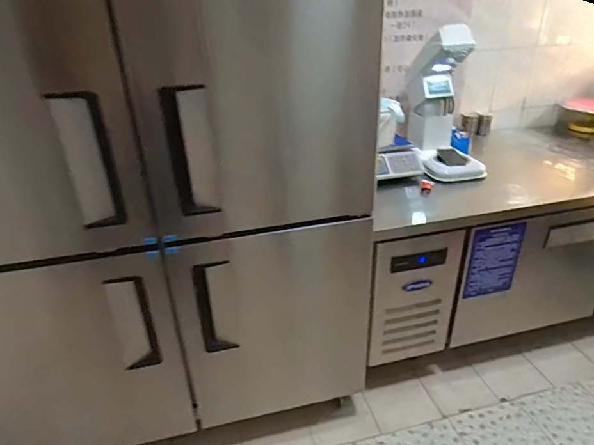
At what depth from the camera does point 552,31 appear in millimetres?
2202

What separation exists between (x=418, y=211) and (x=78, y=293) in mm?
1310

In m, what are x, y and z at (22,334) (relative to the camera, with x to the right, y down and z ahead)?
(-0.773, 0.317, 1.169)

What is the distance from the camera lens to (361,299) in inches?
56.83

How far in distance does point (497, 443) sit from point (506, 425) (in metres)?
0.093

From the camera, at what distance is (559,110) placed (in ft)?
6.822

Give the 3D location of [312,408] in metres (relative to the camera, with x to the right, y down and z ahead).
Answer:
(0.057, 0.680, 1.517)

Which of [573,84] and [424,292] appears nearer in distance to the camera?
[424,292]

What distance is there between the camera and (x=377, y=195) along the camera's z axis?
1.742 meters

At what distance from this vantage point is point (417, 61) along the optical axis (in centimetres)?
166.4

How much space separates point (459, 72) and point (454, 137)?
323mm

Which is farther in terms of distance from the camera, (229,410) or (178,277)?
(229,410)

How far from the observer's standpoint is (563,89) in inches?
81.51

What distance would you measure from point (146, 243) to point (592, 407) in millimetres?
1701

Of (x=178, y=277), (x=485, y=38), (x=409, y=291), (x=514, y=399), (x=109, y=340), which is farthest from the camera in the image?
(x=485, y=38)

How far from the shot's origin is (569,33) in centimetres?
215.6

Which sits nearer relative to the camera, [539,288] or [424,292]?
[424,292]

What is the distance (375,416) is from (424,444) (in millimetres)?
199

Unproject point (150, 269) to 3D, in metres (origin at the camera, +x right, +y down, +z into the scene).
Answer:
(-0.381, 0.123, 1.080)

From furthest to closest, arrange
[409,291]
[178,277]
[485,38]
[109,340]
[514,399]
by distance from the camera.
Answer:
1. [485,38]
2. [514,399]
3. [409,291]
4. [109,340]
5. [178,277]

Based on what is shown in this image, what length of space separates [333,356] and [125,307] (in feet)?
2.443

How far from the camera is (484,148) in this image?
2085mm

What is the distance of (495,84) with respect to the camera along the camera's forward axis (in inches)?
80.40
